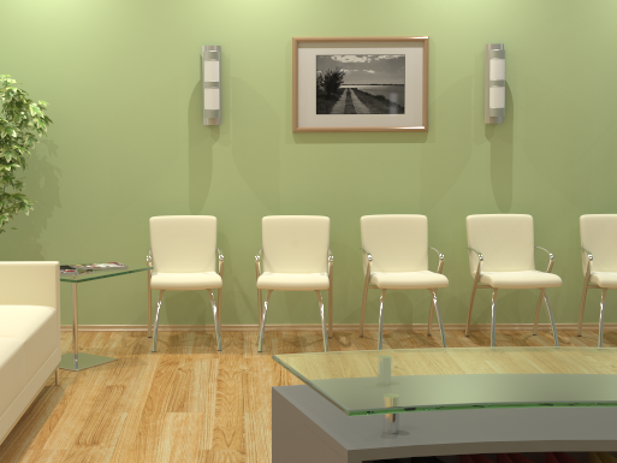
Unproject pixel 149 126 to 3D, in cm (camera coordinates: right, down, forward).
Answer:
(-117, -77, 779)

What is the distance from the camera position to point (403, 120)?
7.90 meters

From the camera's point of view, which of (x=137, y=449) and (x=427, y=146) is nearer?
(x=137, y=449)

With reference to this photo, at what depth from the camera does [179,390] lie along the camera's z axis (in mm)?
6227

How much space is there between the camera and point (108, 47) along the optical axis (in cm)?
772

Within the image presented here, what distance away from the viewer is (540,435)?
1.69 meters

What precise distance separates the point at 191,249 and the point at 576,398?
20.2 feet

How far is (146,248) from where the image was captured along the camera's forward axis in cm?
788

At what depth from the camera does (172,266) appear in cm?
766

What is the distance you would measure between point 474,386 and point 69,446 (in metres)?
3.75

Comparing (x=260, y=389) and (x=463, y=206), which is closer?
(x=260, y=389)

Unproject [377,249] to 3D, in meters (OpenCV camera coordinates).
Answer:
(0.49, 0.13, 7.76)

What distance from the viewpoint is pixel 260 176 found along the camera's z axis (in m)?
7.88

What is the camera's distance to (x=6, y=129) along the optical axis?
7.04 m

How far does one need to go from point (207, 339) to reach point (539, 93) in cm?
303

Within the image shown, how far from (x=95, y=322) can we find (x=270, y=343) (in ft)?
4.49

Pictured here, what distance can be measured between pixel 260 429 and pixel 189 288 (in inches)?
75.8

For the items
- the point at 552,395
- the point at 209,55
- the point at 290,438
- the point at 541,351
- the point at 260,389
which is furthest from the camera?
the point at 209,55

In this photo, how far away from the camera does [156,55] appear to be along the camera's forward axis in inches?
305

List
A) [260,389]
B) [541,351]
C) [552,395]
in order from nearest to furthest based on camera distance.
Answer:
[552,395], [541,351], [260,389]

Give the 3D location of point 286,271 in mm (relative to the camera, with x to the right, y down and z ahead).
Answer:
(-158, 284, 7681)

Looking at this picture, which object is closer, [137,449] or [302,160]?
[137,449]

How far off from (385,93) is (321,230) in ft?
3.70
